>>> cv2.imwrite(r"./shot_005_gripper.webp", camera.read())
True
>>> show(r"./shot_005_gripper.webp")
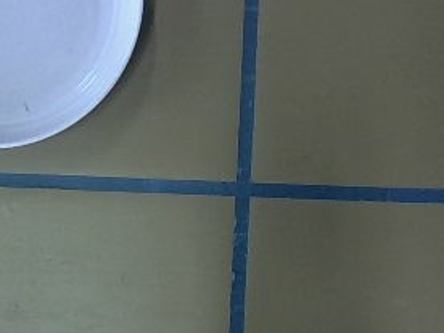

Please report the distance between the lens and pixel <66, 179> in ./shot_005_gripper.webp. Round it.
20 inches
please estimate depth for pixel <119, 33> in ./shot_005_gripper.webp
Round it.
19 inches
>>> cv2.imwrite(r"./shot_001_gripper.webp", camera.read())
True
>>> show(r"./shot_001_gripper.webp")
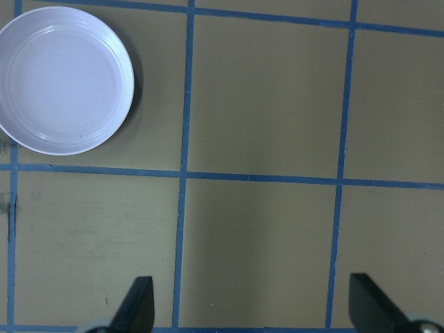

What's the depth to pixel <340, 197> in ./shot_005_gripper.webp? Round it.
20 inches
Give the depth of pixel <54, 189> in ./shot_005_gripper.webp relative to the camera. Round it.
20 inches
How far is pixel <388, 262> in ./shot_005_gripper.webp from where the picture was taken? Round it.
20 inches
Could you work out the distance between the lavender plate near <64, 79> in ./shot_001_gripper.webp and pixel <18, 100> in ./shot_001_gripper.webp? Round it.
3 inches
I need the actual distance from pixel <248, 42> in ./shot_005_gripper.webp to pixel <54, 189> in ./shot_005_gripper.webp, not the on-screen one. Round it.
6 inches
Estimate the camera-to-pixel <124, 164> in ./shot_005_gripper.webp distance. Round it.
20 inches
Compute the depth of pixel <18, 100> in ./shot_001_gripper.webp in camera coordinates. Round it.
17 inches
